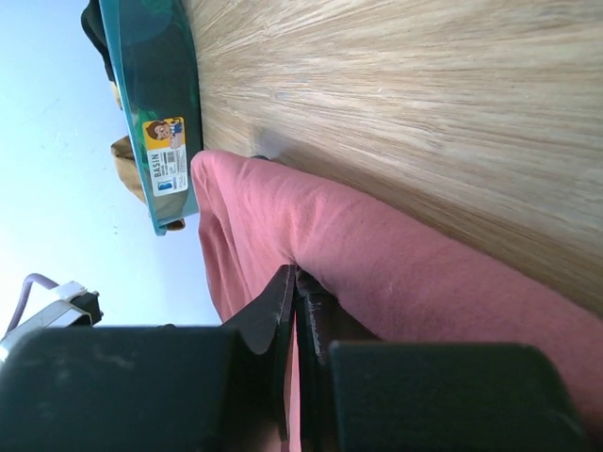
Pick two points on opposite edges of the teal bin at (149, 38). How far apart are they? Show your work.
Physical size ≈ 8.3 cm
Edge pixels: (126, 118), (199, 103)
Size in pixels = √((199 - 126)² + (118 - 103)²) = 75 px
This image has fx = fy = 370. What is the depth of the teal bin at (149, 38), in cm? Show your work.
Depth = focal length × physical size / size in pixels = 370 × 8.3 / 75 = 40.9 cm
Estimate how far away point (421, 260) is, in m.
0.087
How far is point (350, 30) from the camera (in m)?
0.106
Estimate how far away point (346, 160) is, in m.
0.124
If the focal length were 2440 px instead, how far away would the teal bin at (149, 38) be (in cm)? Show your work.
Depth = focal length × physical size / size in pixels = 2440 × 8.3 / 75 = 270.0 cm
